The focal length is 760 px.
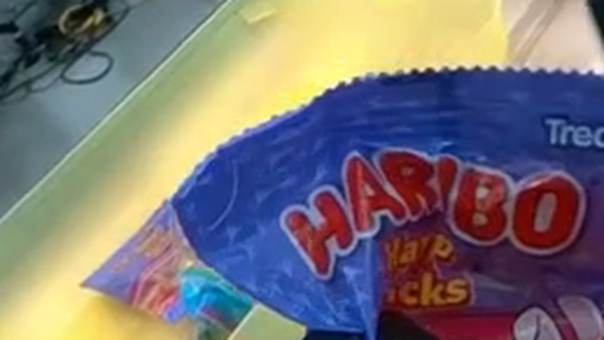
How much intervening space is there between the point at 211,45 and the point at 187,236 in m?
0.36

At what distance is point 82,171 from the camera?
41.6cm

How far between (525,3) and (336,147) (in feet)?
1.25

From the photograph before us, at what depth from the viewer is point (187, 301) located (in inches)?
13.46

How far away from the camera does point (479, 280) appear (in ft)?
0.35

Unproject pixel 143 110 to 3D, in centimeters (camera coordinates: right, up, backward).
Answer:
(-9.1, 3.4, -43.7)

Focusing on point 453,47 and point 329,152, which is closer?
point 329,152

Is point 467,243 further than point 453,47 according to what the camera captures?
No

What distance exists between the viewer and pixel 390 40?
0.42 m

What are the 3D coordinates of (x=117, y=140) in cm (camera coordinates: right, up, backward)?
(-10.4, 1.6, -42.9)

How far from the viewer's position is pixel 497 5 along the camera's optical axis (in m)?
0.34

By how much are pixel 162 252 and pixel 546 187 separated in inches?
12.52

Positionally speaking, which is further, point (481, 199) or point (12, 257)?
point (12, 257)

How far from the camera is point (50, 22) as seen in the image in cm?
305.9

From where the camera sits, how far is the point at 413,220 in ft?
0.34

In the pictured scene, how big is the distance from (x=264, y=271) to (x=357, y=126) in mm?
25

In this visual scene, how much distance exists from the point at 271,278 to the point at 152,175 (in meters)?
0.35

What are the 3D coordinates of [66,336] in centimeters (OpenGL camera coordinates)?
(-12.6, -8.9, -39.7)

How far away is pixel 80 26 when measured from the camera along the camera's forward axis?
3.07 meters

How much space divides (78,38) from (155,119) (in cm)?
278.2

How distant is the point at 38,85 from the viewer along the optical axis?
2.90m
